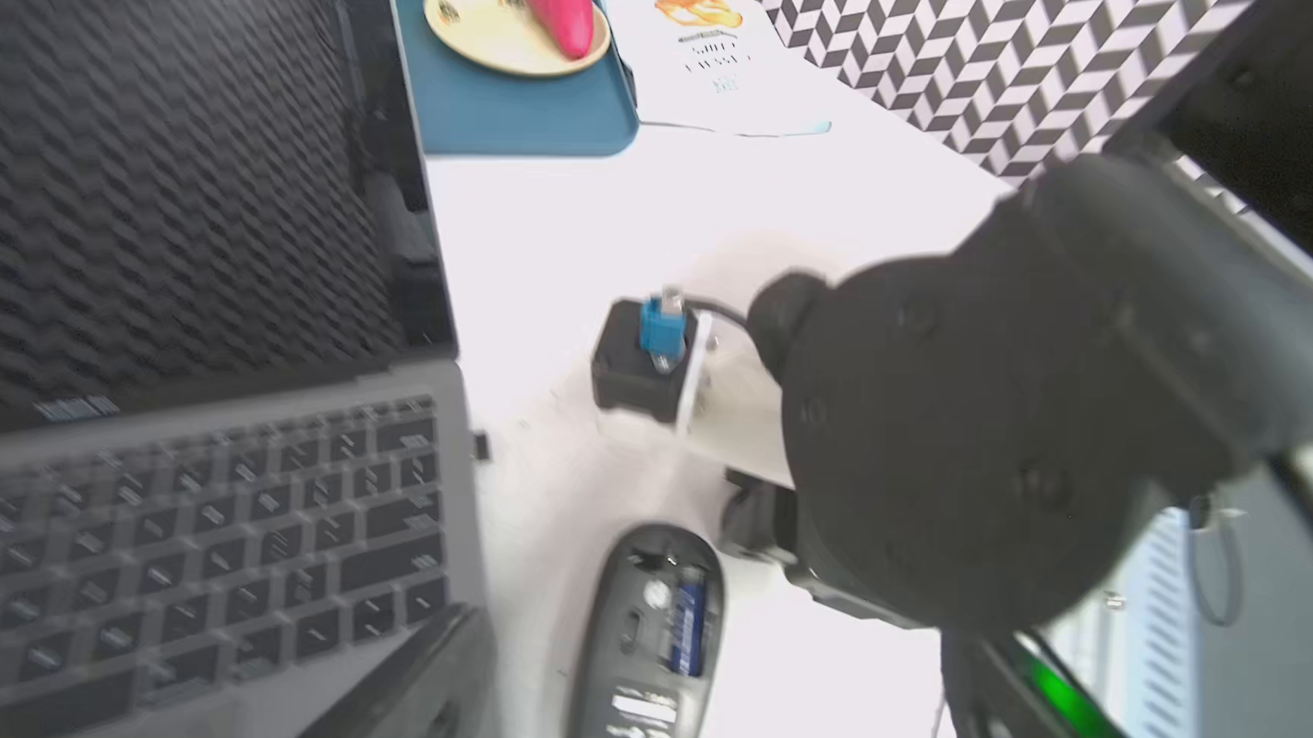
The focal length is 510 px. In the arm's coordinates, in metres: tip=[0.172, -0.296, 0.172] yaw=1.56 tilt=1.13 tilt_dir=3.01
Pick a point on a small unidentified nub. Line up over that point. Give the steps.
Small unidentified nub: at (480, 447)
Where the gripper would land: (586, 667)
Gap right in the picture ≈ -0.060 m
Gap up in the picture ≈ 0.087 m
Picture right, in the arm's axes = (cos(yaw), sin(yaw)) = (cos(1.56), sin(1.56)) = (0.011, 1.000)
Picture up, in the arm's axes = (-sin(yaw), cos(yaw)) = (-1.000, 0.011)
Move = gap right · picture right + gap up · picture up = -0.060 · (0.011, 1.000) + 0.087 · (-1.000, 0.011) = (-0.088, -0.059) m
New position = tip + move = (0.172, -0.296) + (-0.088, -0.059) = (0.084, -0.355) m
Length of the move = √((-0.088)² + (-0.059)²) = 0.106 m
Already lined up (within 0.02 m)? 0.106 ≥ 0.02, so no
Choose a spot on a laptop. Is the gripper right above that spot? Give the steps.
Laptop: at (153, 509)
Where the gripper would land: (586, 667)
Gap right in the picture ≈ -0.182 m
Gap up in the picture ≈ 0.050 m
Picture right, in the arm's axes = (cos(yaw), sin(yaw)) = (cos(1.56), sin(1.56)) = (0.011, 1.000)
Picture up, in the arm's axes = (-sin(yaw), cos(yaw)) = (-1.000, 0.011)
Move = gap right · picture right + gap up · picture up = -0.182 · (0.011, 1.000) + 0.050 · (-1.000, 0.011) = (-0.052, -0.181) m
New position = tip + move = (0.172, -0.296) + (-0.052, -0.181) = (0.120, -0.477) m
Length of the move = √((-0.052)² + (-0.181)²) = 0.188 m
Lined up (within 0.02 m)? 0.188 ≥ 0.02, so no
